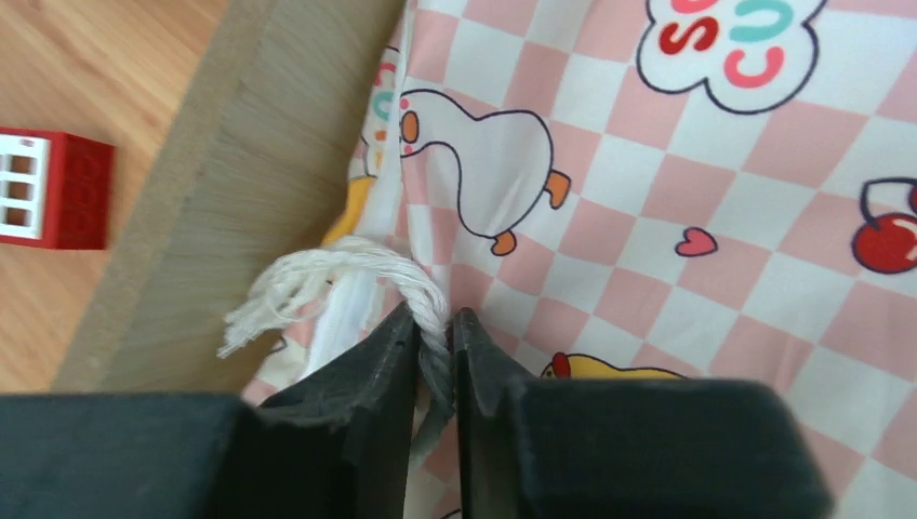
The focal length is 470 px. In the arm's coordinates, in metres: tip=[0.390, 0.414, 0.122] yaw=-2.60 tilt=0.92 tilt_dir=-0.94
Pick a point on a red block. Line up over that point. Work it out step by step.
Red block: pixel (55, 164)
Going straight down, the gripper lands at: (435, 312)
Gap right in the image ~ -0.220 m
Gap up in the image ~ 0.074 m
Image right, in the arm's axes = (cos(yaw), sin(yaw)) = (cos(-2.60), sin(-2.60)) = (-0.857, -0.516)
Image up, in the arm's axes = (-sin(yaw), cos(yaw)) = (0.516, -0.857)
Move = gap right * image right + gap up * image up = -0.220 * (-0.857, -0.516) + 0.074 * (0.516, -0.857) = (0.227, 0.050) m
Target = tip + move = (0.390, 0.414) + (0.227, 0.050) = (0.617, 0.464) m
Distance to move = sqrt(0.227**2 + 0.050**2) = 0.232 m
Already lined up (within 0.02 m)? 0.232 >= 0.02, so no
